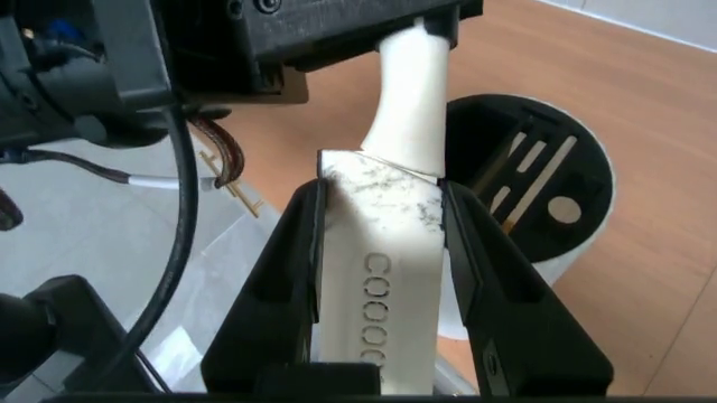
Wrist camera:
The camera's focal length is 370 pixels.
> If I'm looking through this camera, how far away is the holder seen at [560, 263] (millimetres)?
Approximately 229 mm.
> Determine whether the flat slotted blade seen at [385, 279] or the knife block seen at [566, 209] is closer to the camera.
The flat slotted blade, it seems.
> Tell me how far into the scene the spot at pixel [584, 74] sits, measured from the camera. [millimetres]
About 573 mm from the camera.
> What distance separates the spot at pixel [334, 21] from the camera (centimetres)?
The camera is 11.4 cm from the spot at pixel [334, 21].
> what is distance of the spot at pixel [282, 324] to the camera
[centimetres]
The spot at pixel [282, 324] sits about 7.5 cm away.
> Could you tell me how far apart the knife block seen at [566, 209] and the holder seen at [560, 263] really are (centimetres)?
Close to 3.6 cm.
